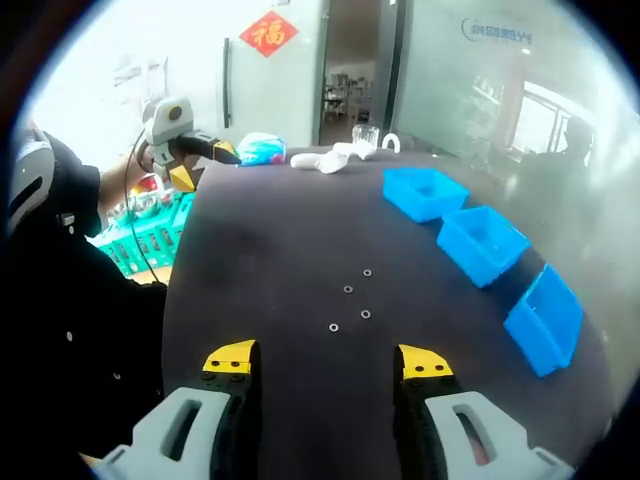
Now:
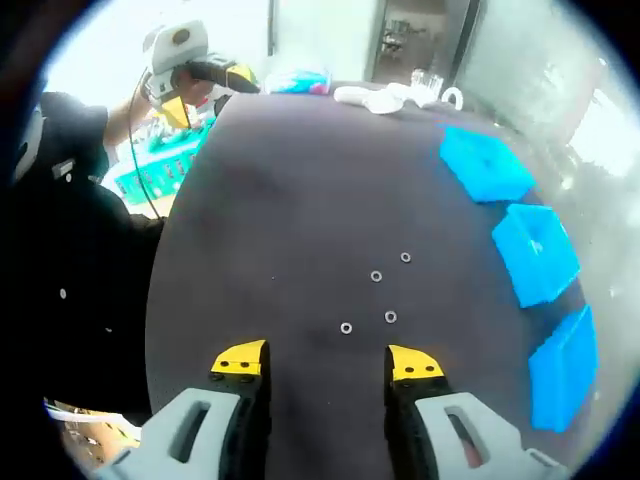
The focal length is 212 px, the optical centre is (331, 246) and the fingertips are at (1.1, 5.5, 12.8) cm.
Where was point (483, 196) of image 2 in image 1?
[423, 217]
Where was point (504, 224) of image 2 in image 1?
[444, 231]
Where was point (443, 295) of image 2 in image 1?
[405, 293]
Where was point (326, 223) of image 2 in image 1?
[302, 259]
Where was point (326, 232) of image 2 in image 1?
[303, 265]
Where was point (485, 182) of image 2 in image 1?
[422, 205]
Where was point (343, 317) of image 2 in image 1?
[328, 320]
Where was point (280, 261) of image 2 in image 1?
[270, 289]
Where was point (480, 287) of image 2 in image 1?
[436, 282]
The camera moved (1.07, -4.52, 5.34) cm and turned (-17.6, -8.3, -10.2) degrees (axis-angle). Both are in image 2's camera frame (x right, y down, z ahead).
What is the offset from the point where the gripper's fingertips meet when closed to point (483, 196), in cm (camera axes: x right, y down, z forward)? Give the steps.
Match in image 1: (423, 217)
Lens distortion: too large to triangulate
Depth by eye ≈ 23.8 cm
Right of the camera ≈ 21.5 cm
Down from the camera ≈ -7.1 cm
Offset = (right, down, depth) - fingertips = (21.5, -7.1, 23.8) - (1.1, 5.5, 12.8) = (20.4, -12.6, 11.0) cm
Would the fingertips close on that exact spot? no
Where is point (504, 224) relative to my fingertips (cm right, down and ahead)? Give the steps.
Match in image 1: (444, 231)
Lens distortion: too large to triangulate
Depth by eye ≈ 19.1 cm
Right of the camera ≈ 20.7 cm
Down from the camera ≈ -2.6 cm
Offset = (right, down, depth) - fingertips = (20.7, -2.6, 19.1) - (1.1, 5.5, 12.8) = (19.6, -8.1, 6.3) cm
Would the fingertips close on that exact spot? no
